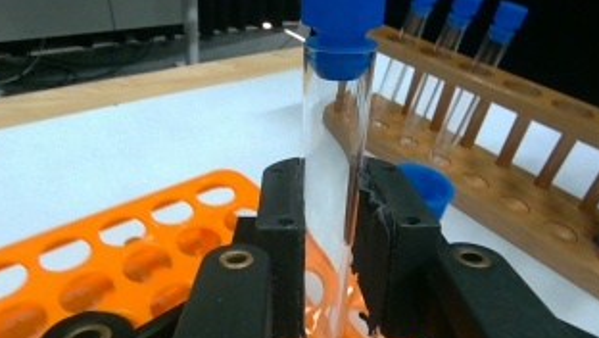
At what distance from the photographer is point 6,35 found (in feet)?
4.55

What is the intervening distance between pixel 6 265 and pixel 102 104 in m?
0.27

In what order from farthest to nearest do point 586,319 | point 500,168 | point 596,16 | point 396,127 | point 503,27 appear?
point 596,16 > point 396,127 > point 500,168 > point 503,27 > point 586,319

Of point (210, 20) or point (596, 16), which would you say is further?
point (210, 20)

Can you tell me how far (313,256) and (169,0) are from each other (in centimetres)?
178.5

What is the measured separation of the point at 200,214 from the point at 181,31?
222.6 cm

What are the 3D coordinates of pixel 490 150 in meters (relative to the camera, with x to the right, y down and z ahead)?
(0.162, -0.015, 0.358)

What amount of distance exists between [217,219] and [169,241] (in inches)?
0.90

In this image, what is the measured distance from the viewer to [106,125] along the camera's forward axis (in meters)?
0.32

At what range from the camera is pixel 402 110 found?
0.37 meters

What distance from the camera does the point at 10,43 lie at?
5.769 ft

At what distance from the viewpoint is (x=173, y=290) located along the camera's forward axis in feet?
0.49

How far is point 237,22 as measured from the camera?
238.5 cm

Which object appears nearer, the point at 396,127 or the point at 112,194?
the point at 112,194

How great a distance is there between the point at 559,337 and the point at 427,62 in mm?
244

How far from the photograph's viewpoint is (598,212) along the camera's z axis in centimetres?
27.9

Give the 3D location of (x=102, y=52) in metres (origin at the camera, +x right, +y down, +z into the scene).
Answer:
(-0.938, -0.552, 1.970)

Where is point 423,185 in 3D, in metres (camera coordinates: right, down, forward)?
(0.027, 0.004, 0.093)

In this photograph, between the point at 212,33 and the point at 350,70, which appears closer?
the point at 350,70

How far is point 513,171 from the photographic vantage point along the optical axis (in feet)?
1.01

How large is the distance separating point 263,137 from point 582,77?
77.1cm

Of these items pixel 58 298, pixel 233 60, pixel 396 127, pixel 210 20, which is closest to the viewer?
pixel 58 298

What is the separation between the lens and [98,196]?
255 mm
